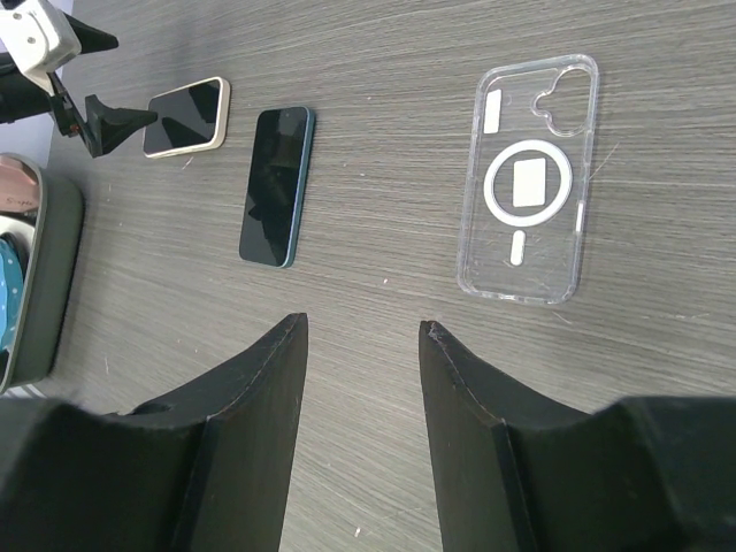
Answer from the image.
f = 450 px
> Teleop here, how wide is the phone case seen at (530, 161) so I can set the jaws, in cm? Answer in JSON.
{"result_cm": 7.7}
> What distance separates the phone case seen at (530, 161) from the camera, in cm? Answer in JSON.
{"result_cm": 28.7}
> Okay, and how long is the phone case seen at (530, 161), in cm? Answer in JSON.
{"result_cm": 15.6}
